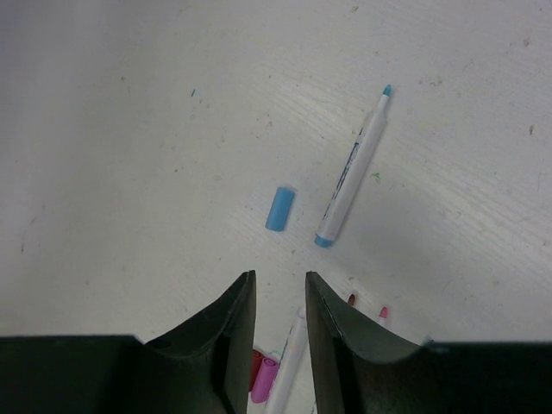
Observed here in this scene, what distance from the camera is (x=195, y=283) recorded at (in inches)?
10.68

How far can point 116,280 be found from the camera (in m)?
0.30

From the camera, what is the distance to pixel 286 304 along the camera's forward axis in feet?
0.80

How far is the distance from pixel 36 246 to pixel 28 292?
1.98 inches

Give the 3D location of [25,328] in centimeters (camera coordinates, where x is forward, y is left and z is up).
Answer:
(34.8, 26.7, -12.0)

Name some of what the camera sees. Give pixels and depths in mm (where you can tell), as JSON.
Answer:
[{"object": "maroon cap", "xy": [254, 366]}, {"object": "uncapped white pen", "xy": [349, 172], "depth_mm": 226}, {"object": "pink cap", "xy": [265, 379], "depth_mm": 242}, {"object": "loose blue cap", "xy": [280, 208], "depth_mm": 239}]

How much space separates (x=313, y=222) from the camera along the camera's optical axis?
237mm

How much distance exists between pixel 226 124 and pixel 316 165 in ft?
0.26

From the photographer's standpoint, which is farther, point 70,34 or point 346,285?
point 70,34

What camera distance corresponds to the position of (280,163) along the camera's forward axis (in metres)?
0.24

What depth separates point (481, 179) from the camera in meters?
0.20

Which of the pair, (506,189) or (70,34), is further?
(70,34)

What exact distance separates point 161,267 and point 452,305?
8.63 inches

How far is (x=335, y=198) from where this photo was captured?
228 millimetres

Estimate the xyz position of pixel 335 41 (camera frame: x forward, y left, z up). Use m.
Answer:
(0.229, -0.035, 0.116)

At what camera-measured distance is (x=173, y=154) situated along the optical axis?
277 millimetres

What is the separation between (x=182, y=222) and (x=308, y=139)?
122 millimetres

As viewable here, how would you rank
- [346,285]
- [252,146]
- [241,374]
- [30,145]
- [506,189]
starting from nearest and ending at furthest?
[241,374] < [506,189] < [346,285] < [252,146] < [30,145]
